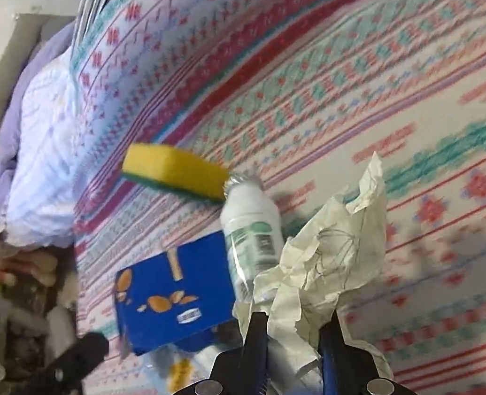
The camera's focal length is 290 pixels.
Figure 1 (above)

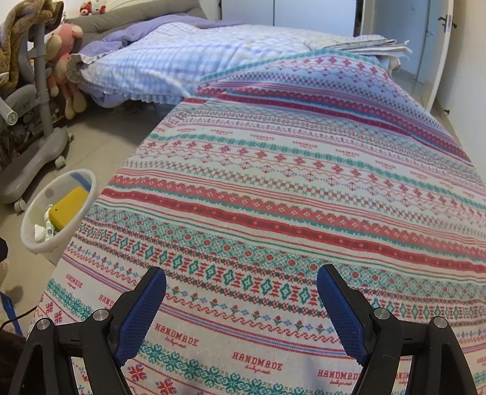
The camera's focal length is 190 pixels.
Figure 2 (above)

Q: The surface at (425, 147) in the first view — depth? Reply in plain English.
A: The depth is 14.8 cm.
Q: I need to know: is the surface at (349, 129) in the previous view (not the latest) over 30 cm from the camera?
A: no
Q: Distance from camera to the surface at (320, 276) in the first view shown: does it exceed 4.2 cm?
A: yes
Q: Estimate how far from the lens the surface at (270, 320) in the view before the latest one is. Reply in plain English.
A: The surface at (270, 320) in the view before the latest one sits about 10.1 cm away.
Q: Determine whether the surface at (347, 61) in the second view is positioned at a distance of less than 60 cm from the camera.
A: yes
